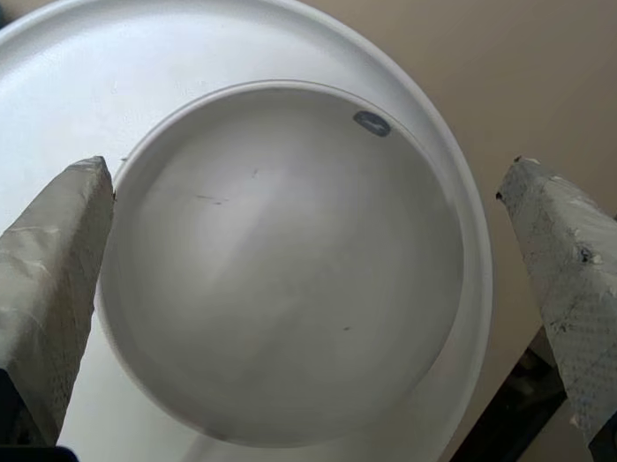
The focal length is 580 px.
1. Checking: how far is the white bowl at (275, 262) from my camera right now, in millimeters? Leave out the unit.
215
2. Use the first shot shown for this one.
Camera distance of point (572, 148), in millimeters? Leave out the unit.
259
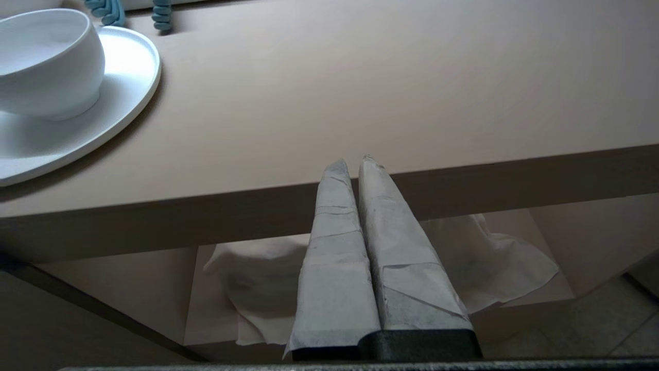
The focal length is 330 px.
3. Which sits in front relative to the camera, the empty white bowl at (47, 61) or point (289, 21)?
empty white bowl at (47, 61)
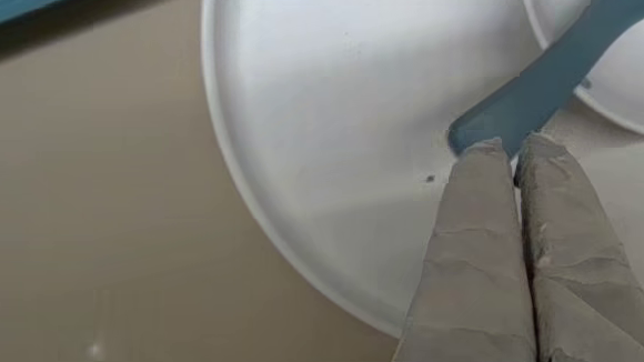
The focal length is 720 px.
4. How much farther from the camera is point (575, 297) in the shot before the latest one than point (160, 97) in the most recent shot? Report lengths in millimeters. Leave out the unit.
334
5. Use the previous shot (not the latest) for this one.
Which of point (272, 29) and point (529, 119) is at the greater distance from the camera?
point (272, 29)
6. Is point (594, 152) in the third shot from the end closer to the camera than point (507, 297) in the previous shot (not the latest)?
yep
